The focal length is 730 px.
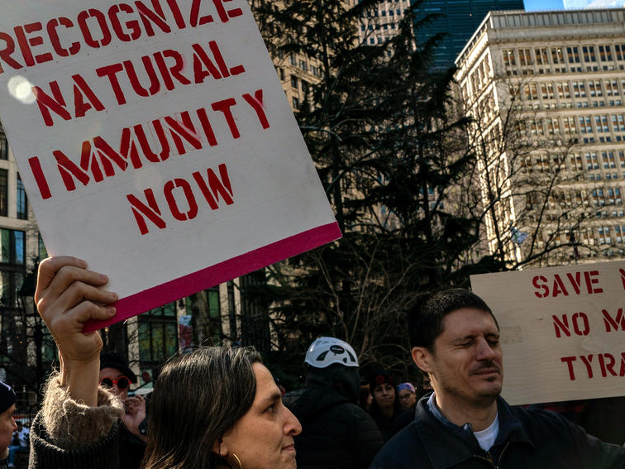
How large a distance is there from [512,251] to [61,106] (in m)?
23.3

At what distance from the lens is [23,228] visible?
4561 cm

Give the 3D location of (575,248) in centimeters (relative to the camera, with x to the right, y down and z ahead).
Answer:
(728, 39, 2036)

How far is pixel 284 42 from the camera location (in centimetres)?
1789

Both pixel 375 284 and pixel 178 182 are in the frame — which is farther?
pixel 375 284

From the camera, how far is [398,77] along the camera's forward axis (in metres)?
17.5

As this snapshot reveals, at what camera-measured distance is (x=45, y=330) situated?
22663 mm

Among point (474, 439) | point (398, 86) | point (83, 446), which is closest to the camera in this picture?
point (83, 446)

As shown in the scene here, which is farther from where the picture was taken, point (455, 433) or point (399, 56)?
point (399, 56)

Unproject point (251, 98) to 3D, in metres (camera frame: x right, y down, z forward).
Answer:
(-0.17, -0.39, 2.10)

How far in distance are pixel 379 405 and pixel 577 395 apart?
9.55 ft

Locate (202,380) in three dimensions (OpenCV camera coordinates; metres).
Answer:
(-0.33, 0.44, 2.20)

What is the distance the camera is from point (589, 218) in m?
23.0

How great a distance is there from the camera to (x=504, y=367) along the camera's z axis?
3.62m

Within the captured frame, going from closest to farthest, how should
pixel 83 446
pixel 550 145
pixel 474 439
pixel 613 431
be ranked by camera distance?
1. pixel 83 446
2. pixel 474 439
3. pixel 613 431
4. pixel 550 145

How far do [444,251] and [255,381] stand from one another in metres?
14.3

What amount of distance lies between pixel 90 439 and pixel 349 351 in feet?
9.50

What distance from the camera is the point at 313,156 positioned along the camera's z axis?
51.8ft

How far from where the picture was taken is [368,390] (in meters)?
6.67

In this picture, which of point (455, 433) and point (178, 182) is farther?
point (455, 433)

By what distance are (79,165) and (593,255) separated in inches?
1065

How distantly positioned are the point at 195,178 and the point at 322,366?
7.93 feet

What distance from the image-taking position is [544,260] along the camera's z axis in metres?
24.2
